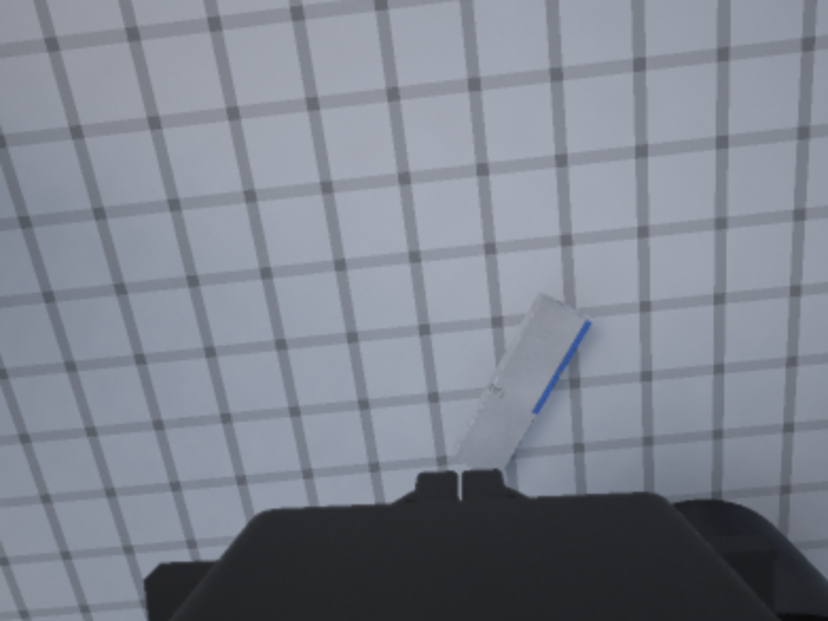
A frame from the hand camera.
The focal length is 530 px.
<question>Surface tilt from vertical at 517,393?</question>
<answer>About 90 deg.</answer>
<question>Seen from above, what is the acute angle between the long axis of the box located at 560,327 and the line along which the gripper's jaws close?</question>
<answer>About 61 deg.</answer>
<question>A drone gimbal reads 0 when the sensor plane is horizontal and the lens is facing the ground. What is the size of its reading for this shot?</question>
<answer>About 14 deg.</answer>
